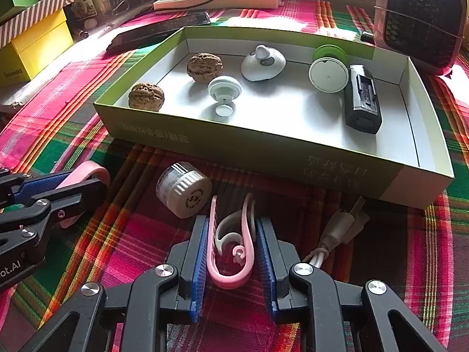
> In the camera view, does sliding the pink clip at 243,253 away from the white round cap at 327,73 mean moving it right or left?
left
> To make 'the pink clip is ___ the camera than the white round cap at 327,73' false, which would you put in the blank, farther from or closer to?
farther from
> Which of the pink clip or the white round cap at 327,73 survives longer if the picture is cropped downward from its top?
the pink clip
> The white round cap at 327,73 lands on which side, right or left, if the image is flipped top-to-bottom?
right
